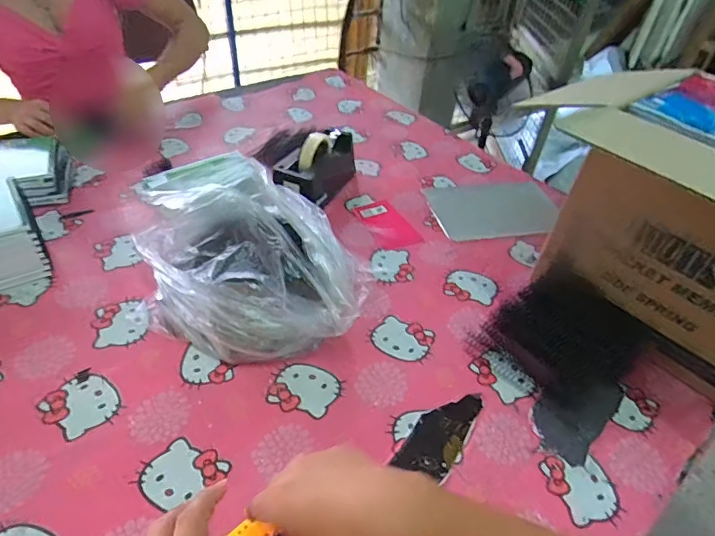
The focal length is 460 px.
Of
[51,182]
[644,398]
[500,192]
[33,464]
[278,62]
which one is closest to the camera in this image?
[33,464]

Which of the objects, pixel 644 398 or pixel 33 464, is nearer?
pixel 33 464

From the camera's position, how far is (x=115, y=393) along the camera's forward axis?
555 mm

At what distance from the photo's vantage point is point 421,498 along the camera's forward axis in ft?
0.927

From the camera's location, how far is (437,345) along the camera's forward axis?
0.647m

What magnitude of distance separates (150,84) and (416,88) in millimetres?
1407

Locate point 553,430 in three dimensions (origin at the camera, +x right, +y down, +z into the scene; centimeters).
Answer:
(24.0, 19.9, 56.7)

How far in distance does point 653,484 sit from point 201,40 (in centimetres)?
132.5

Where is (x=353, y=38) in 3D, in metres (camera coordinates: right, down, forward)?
(-0.023, -1.227, 2.476)

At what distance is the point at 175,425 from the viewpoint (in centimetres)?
53.3

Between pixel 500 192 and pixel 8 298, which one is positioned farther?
pixel 500 192

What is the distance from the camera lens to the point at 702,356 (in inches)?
23.83

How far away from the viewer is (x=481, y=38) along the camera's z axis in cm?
212.2

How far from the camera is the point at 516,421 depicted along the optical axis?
0.575 metres

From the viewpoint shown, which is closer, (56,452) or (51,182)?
(56,452)

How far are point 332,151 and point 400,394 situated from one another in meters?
0.492

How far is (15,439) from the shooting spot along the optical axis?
1.659 feet

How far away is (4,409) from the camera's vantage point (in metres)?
0.529

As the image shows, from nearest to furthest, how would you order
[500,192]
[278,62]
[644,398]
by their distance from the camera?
[644,398]
[500,192]
[278,62]

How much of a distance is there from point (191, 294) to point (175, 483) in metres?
0.218

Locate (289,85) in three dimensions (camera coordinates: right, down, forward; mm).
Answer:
(-189, -506, 1279)

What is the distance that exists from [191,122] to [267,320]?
730mm

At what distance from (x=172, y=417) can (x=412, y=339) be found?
32.3cm
